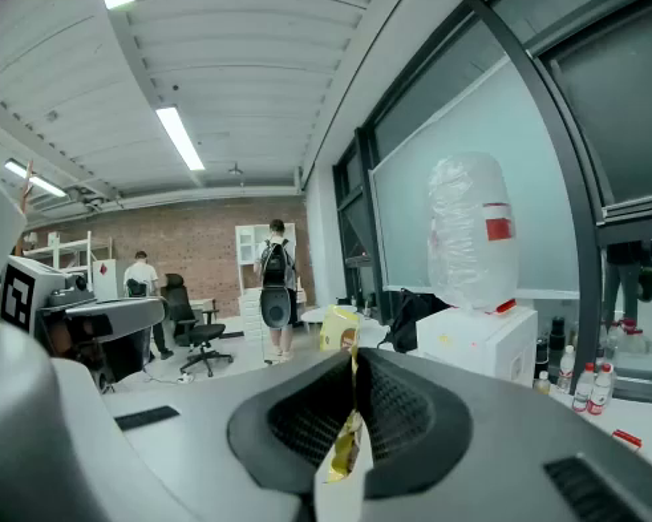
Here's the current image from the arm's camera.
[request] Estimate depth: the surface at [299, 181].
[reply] 3.847 meters
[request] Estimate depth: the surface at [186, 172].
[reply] 3.151 meters
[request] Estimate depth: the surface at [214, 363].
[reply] 2.590 meters
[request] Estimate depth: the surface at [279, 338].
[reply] 2.824 meters
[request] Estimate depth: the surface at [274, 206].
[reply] 4.070 meters
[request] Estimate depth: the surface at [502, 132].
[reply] 0.696 meters
